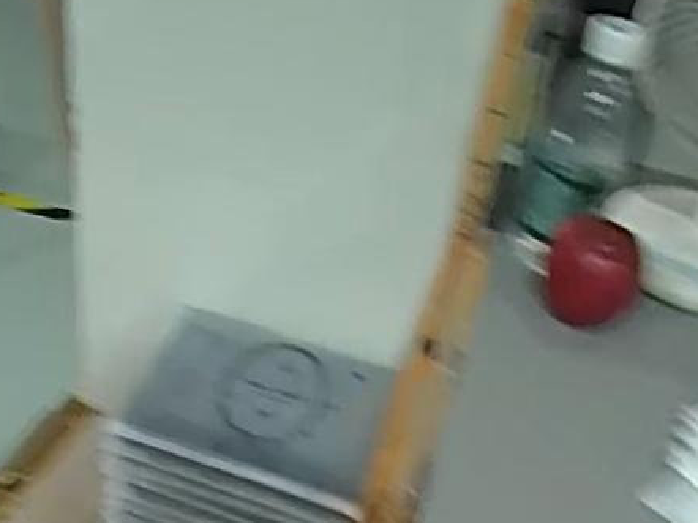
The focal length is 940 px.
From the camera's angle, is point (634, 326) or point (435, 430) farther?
point (634, 326)

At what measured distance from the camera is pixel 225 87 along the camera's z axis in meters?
1.060

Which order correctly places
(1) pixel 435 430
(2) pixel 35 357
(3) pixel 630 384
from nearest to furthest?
1. (1) pixel 435 430
2. (3) pixel 630 384
3. (2) pixel 35 357

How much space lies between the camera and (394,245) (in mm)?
1164

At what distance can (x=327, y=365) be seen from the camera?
0.817 meters

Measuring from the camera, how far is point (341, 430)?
753 mm

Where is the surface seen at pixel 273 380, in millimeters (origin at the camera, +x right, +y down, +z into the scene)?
(-64, 100, 795)

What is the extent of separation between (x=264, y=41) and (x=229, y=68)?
89 mm

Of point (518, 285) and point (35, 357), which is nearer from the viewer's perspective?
point (518, 285)

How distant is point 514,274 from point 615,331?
0.080 meters

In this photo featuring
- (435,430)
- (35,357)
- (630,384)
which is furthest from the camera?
(35,357)

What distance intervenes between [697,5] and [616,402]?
0.822 feet

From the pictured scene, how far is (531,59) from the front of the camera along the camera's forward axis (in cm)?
65.3

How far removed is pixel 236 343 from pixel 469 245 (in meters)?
0.233

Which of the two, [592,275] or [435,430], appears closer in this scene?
[435,430]

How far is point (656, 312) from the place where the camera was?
0.623 metres

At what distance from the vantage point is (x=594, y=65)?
61.0 cm

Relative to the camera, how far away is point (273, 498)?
729 mm

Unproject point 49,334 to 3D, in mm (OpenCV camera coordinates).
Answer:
(-497, 120, 1551)

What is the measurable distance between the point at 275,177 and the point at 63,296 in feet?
2.243

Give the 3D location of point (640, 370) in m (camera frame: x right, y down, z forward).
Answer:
(0.190, 0.071, 0.615)

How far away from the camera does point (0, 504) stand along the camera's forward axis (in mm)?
816

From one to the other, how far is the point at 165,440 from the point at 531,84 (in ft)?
1.264
